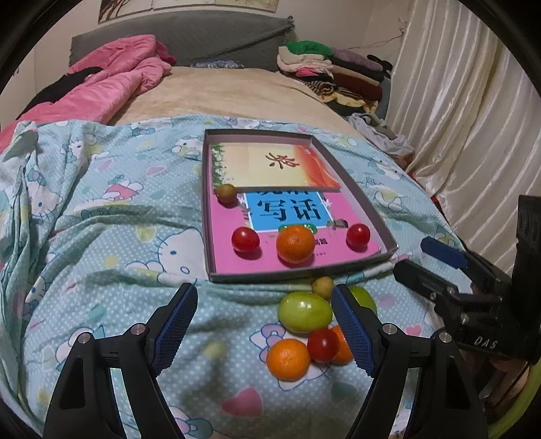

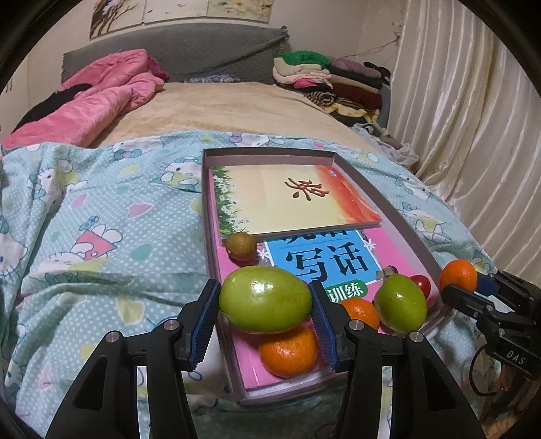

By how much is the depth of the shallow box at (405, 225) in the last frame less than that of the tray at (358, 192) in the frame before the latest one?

8.1 cm

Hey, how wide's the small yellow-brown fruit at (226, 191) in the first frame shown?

2.6 cm

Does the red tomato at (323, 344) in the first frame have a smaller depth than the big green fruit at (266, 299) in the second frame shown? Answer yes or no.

No

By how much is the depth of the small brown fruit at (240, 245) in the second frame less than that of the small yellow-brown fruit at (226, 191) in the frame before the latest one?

7.8 cm

